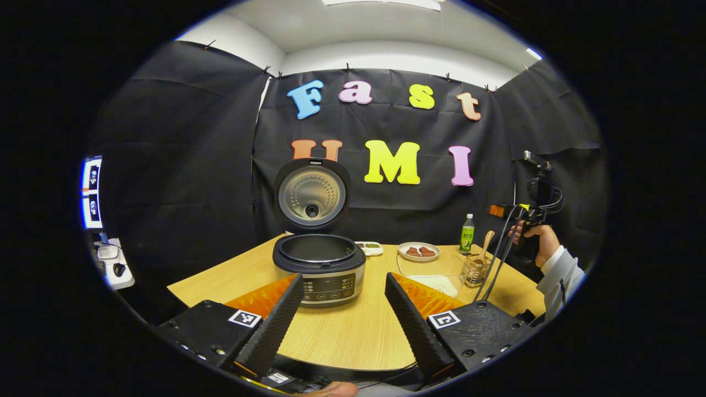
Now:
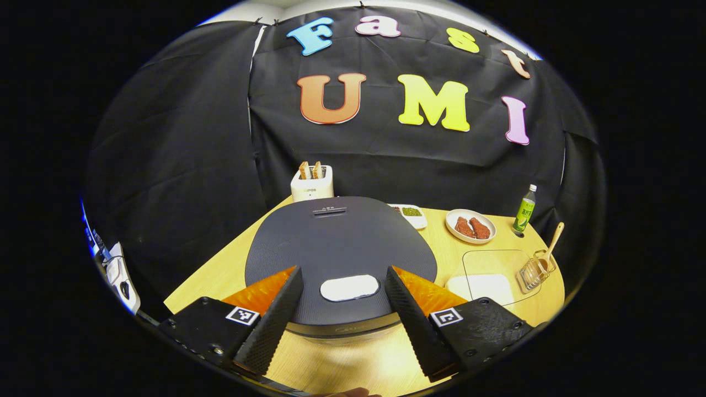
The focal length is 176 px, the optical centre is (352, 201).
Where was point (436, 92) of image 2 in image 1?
[393, 154]
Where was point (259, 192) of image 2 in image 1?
[253, 231]
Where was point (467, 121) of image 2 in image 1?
[418, 175]
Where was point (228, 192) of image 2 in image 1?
[227, 226]
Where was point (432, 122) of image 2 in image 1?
[390, 180]
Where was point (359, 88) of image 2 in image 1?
[337, 153]
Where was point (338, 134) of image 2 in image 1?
hidden
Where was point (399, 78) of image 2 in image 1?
[366, 144]
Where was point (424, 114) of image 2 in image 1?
[383, 173]
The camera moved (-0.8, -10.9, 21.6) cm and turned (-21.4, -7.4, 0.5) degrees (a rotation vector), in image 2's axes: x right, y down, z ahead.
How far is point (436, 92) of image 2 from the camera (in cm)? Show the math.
Match in image 1: (393, 154)
Lens distortion: too large to triangulate
Depth ≈ 54.1 cm
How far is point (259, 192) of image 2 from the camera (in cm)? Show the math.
Match in image 1: (253, 231)
Lens distortion: too large to triangulate
Depth ≈ 87.4 cm
